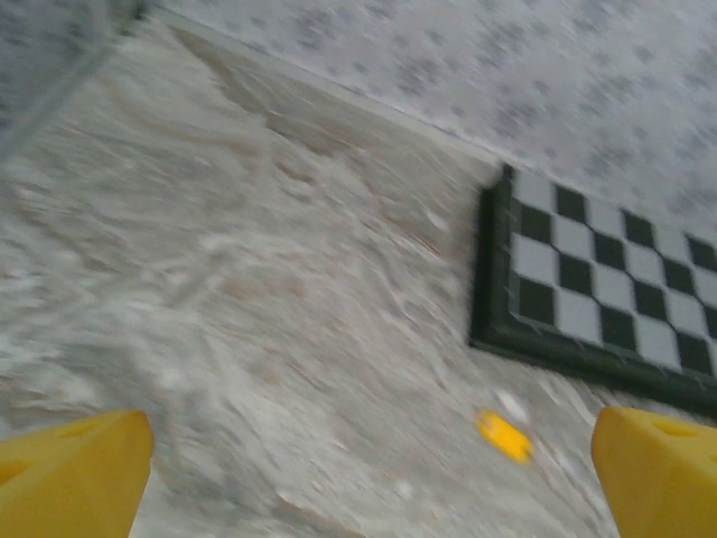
Q1. Should a rope on the chessboard at [594, 291] be pulled rightwards to centre it in the frame?
A1. no

Q2. From which side should air be blown at the small yellow-orange key at [513, 443] to move it toward the photo's middle, left or right?
A2. right

